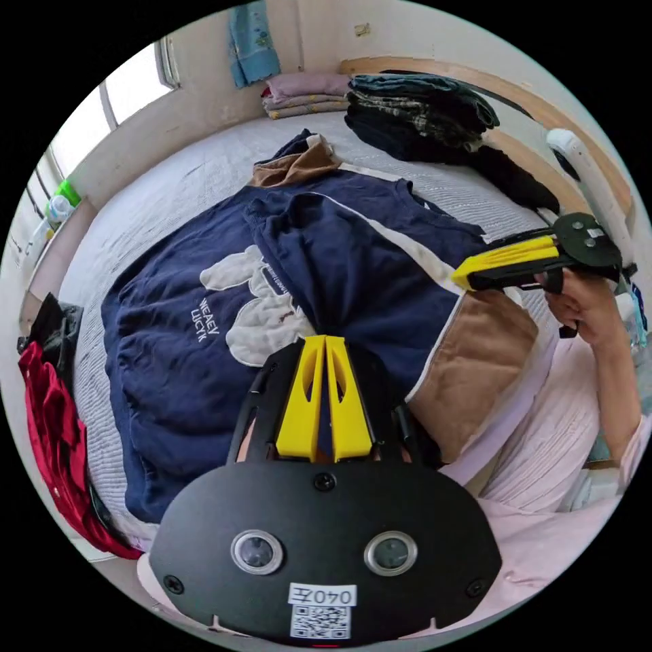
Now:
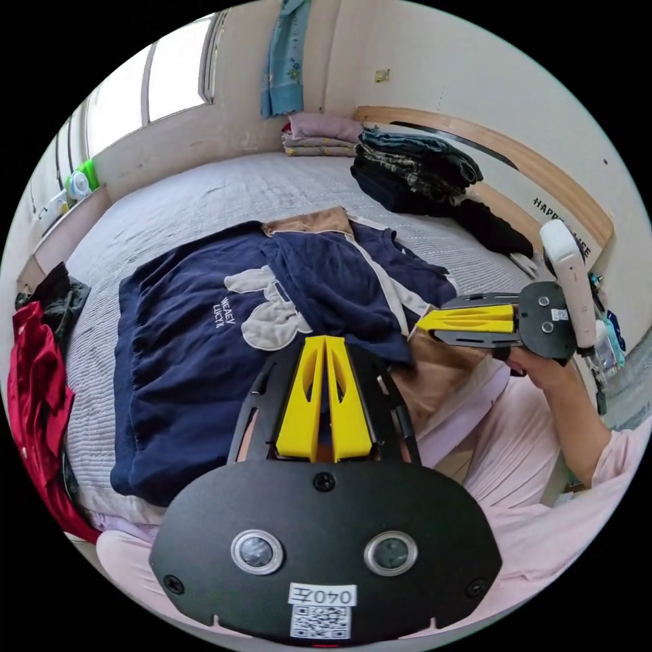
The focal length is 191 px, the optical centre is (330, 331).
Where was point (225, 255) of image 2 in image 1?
[203, 241]
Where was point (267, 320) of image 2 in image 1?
[257, 325]
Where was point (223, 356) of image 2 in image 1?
[210, 377]
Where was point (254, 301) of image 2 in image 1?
[238, 299]
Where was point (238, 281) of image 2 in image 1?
[216, 274]
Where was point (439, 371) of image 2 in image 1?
[485, 373]
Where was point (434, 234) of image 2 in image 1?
[455, 185]
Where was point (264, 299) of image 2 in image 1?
[250, 295]
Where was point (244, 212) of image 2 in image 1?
[226, 185]
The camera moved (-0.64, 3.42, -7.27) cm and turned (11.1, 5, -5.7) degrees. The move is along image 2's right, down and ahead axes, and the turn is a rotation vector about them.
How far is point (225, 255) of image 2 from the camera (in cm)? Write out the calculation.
Match in image 1: (203, 241)
Lens distortion: too large to triangulate
Depth ≈ 33.6 cm
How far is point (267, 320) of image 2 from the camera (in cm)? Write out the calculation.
Match in image 1: (257, 325)
Lens distortion: small
Without the rotation = (257, 325) rotated by (-11.1, -5, 5.7) degrees = (236, 354)
Disparity in y = 354 - 320 = 34 px
Pixels from centre = 354 - 331 = 23 px
Depth = (focal length · move down - pixels from centre · move ahead) / disparity = (191 · 3.42 - 23 · (-7.27)) / 34 = (653.22 - (-167.21)) / 34 = 820.43 / 34 = 24.1 cm
